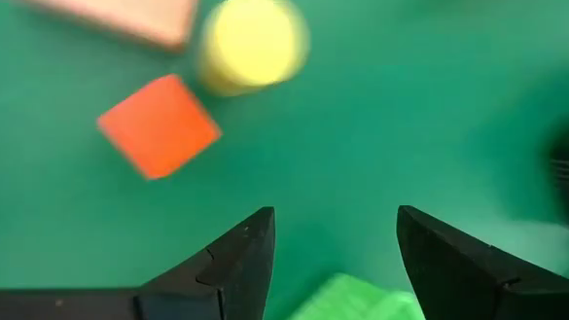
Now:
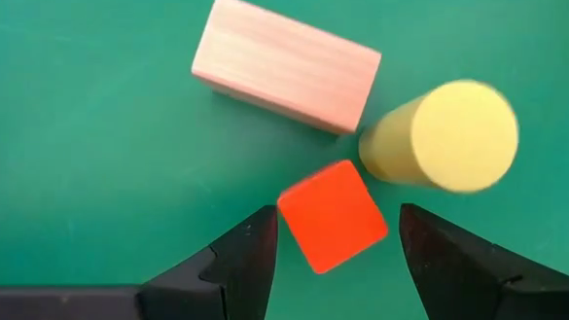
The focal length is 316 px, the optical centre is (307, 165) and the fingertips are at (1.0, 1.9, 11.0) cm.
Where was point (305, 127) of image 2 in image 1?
[135, 47]
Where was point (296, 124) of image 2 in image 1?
[126, 45]
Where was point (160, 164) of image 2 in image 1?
out of view
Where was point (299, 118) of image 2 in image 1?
[121, 32]
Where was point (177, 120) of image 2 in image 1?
out of view
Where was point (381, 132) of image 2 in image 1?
[201, 44]
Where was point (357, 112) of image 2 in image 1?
[174, 22]
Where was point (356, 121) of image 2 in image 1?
[176, 32]
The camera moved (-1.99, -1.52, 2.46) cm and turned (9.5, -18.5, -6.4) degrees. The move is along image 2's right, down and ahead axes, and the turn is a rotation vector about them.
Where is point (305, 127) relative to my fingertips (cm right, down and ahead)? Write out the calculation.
In image 1: (135, 47)
Lens distortion: small
With the camera's turn undone = (135, 47) rotated by (-9.5, 18.5, 6.4) degrees = (265, 102)
Disparity in x = 265 - 305 = -40 px
Pixels from centre = 265 - 307 = -42 px
Depth = (focal length * move right - pixels from centre * move ahead) / disparity = (316 * (-1.99) - (-42) * 2.46) / (-40) = (-628.84 - (-103.32)) / (-40) = -525.52 / (-40) = 13.1 cm
Right of the camera = (x - centre x) * depth / focal length = (305 - 307) * 13.1 / 316 = -0.1 cm
Down from the camera = (y - centre y) * depth / focal length = (127 - 165) * 13.1 / 316 = -1.6 cm
Offset = (right, down, depth) - fingertips = (-0.1, -1.6, 13.1) - (1.0, 1.9, 11.0) = (-1.1, -3.5, 2.1) cm
Between the fingers? no
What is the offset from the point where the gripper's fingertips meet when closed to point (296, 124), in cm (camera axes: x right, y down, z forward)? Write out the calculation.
In image 1: (126, 45)
Lens distortion: small
With the camera's turn undone = (126, 45) rotated by (-9.5, 18.5, 6.4) degrees = (258, 101)
Disparity in x = 258 - 296 = -38 px
Pixels from centre = 258 - 307 = -49 px
Depth = (focal length * move right - pixels from centre * move ahead) / disparity = (316 * (-1.99) - (-49) * 2.46) / (-38) = (-628.84 - (-120.54)) / (-38) = -508.3 / (-38) = 13.4 cm
Right of the camera = (x - centre x) * depth / focal length = (296 - 307) * 13.4 / 316 = -0.5 cm
Down from the camera = (y - centre y) * depth / focal length = (124 - 165) * 13.4 / 316 = -1.7 cm
Offset = (right, down, depth) - fingertips = (-0.5, -1.7, 13.4) - (1.0, 1.9, 11.0) = (-1.5, -3.6, 2.4) cm
Between the fingers? no
